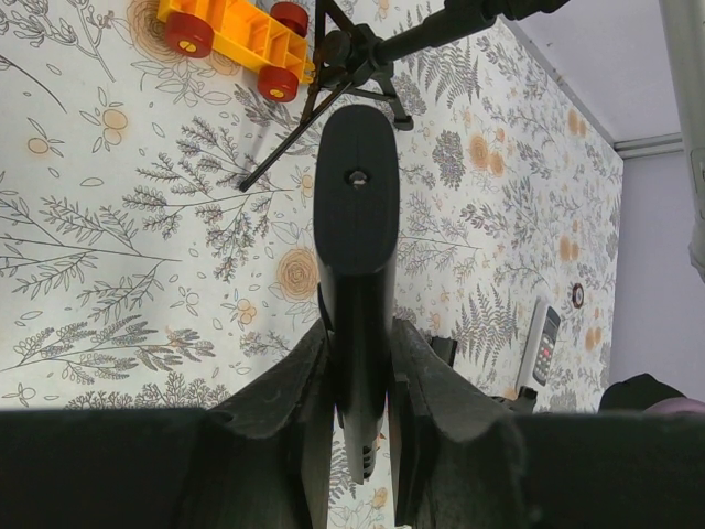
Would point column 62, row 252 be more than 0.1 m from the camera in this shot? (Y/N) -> Y.
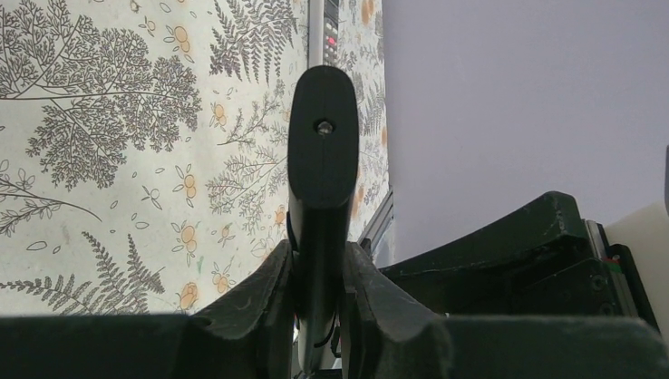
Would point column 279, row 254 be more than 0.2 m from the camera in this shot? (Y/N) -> N.
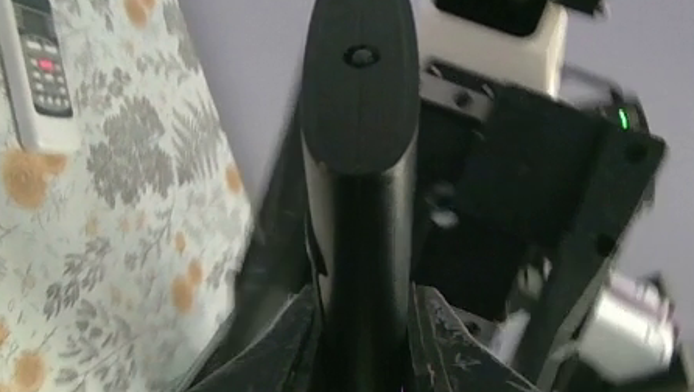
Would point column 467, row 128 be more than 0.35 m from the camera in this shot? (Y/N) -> N.
